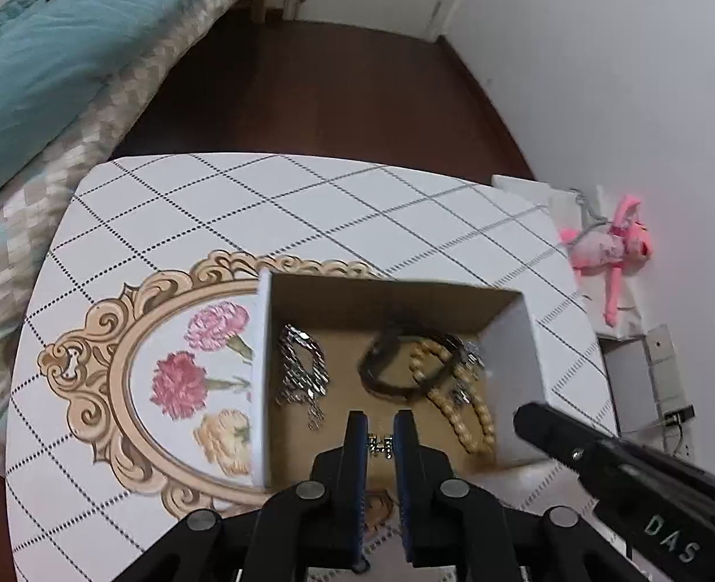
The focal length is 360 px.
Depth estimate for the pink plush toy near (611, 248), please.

655 mm

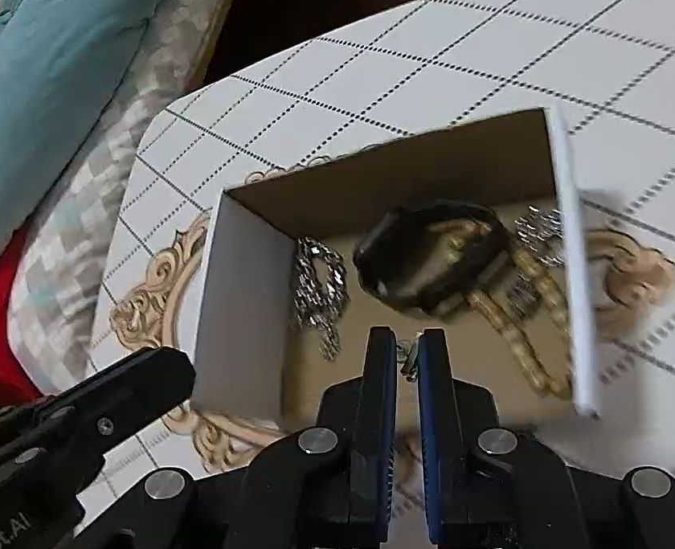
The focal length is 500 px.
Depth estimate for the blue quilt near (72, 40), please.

458 mm

